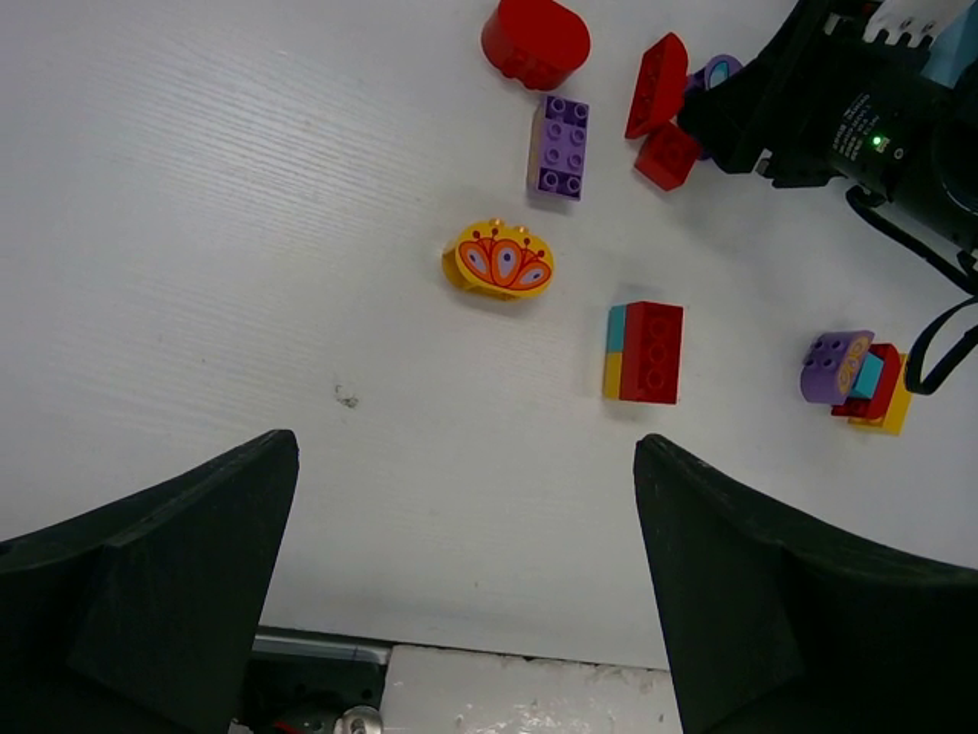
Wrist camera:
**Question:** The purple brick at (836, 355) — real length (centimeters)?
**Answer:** 5.8

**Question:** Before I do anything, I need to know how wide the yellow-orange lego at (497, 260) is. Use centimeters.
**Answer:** 4.3

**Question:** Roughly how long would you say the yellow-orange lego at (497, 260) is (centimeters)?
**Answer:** 6.4

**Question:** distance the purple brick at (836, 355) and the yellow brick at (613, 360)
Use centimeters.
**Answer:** 18.5

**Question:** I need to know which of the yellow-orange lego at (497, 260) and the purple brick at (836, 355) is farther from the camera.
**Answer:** purple brick

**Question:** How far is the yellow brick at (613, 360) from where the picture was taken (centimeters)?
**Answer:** 39.6

